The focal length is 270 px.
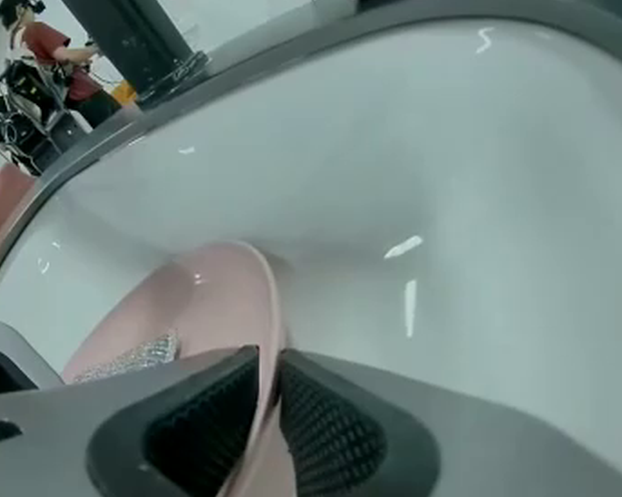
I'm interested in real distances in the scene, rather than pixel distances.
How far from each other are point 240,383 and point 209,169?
135 millimetres

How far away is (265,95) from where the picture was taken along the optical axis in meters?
0.132

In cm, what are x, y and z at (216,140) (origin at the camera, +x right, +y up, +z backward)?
(-5.8, 6.7, -15.5)

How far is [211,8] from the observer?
6.218 ft

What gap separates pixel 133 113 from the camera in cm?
16.8

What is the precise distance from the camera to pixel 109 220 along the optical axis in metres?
0.230

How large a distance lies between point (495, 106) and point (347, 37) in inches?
2.78

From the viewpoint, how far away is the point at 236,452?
0.300ft

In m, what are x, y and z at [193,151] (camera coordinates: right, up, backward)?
(-0.078, 0.064, -0.164)

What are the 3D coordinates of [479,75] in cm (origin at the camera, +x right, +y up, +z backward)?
(7.1, 6.8, -9.3)

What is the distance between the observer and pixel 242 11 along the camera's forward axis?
1949 millimetres

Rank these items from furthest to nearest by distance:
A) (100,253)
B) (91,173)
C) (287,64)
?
1. (100,253)
2. (91,173)
3. (287,64)

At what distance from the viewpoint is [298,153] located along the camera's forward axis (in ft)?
0.486

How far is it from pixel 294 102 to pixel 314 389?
131mm

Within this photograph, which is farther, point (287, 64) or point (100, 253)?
point (100, 253)

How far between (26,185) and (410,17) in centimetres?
139.0

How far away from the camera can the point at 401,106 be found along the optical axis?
0.118m

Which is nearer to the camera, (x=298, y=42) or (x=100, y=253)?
(x=298, y=42)

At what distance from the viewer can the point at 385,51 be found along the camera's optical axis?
0.107 metres

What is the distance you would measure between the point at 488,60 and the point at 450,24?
2.3 centimetres

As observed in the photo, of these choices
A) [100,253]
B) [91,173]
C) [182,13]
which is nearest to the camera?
[91,173]

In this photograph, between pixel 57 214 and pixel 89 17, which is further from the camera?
pixel 57 214
